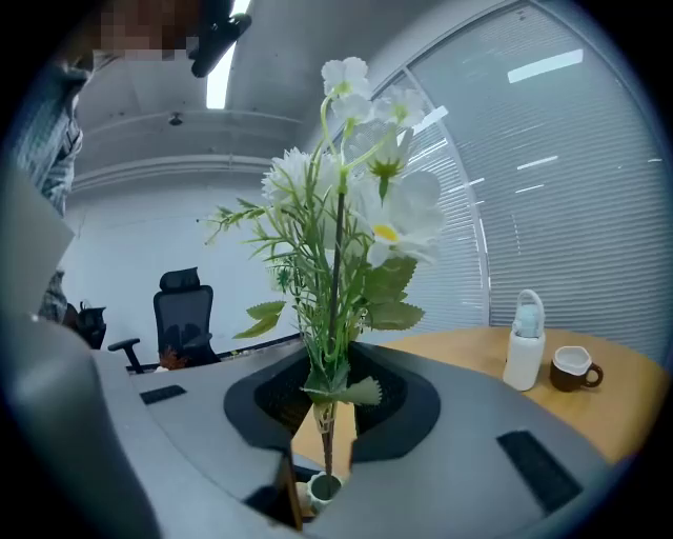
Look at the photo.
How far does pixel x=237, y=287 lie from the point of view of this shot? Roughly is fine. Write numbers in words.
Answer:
Two hundred three centimetres
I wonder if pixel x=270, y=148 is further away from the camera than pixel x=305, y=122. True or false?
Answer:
True
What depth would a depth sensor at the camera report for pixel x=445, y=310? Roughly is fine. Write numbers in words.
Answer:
Seventy-four centimetres
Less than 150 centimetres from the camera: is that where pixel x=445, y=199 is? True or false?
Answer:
True
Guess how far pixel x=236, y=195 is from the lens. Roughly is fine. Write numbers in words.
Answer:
Two hundred thirteen centimetres
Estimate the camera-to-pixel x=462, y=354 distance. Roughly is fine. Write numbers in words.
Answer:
Thirty-eight centimetres
